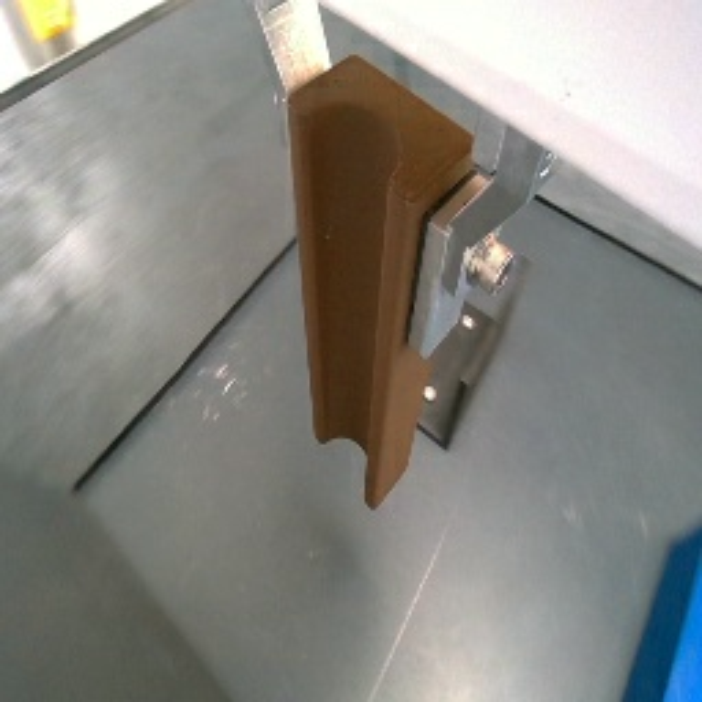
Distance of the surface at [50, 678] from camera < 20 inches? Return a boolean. True
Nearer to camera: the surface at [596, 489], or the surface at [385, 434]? The surface at [385, 434].
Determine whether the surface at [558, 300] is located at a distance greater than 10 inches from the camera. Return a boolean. True
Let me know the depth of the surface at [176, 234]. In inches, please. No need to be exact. ~16 inches.
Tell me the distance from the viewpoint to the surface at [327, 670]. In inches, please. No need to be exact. ~11 inches.
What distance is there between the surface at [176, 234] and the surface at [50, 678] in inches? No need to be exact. ~11 inches.
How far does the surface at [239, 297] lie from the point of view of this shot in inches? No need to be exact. ~17 inches.
